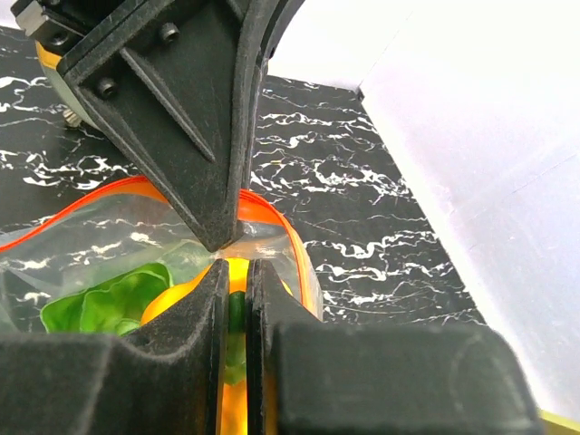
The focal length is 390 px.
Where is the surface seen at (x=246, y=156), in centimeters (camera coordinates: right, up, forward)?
(-1.7, 2.4, 15.2)

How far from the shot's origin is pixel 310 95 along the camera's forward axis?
2.591 ft

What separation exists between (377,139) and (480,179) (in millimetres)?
218

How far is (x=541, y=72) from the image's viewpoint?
60.8cm

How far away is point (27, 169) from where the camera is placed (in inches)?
16.58

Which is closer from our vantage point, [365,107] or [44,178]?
[44,178]

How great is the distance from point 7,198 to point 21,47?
0.846 ft

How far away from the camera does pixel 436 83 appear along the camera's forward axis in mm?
750

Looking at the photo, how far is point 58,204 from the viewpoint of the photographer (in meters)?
0.416

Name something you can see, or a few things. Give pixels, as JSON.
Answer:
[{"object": "strip", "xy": [94, 195]}, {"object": "lettuce", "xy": [103, 303]}]

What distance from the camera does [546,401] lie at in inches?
23.53

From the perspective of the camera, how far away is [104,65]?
12.8cm

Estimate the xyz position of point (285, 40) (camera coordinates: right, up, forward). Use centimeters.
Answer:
(-1.1, 33.9, 75.4)

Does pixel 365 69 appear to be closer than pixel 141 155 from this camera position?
No

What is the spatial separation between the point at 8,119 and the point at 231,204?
0.446 meters

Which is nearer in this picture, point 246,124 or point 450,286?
point 246,124

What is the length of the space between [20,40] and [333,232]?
1.724ft

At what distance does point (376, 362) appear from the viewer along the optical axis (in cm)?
3.3
